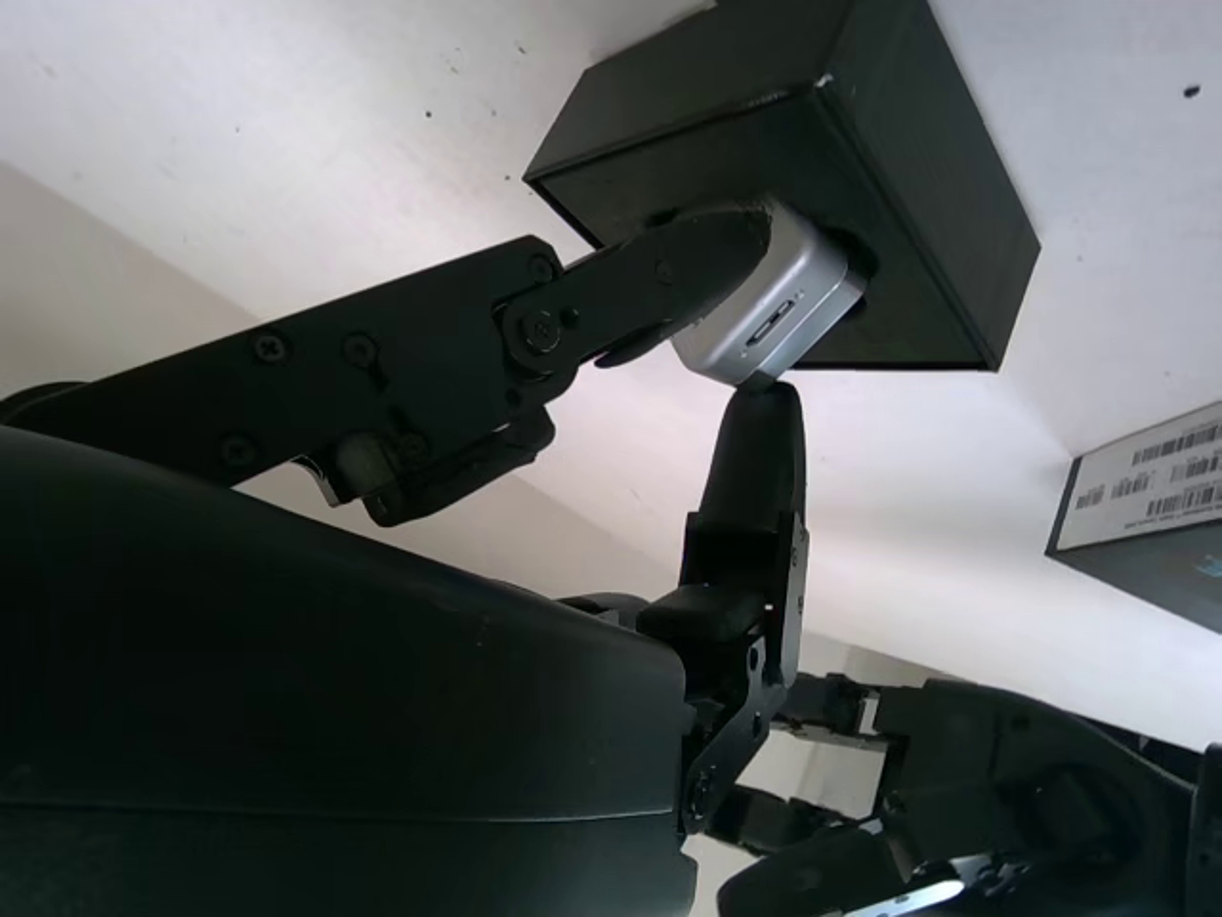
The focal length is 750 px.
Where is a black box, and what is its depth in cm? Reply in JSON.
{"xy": [829, 106], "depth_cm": 12.1}
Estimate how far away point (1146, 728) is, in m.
0.59
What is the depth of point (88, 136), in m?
0.41
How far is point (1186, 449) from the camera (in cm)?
20.9
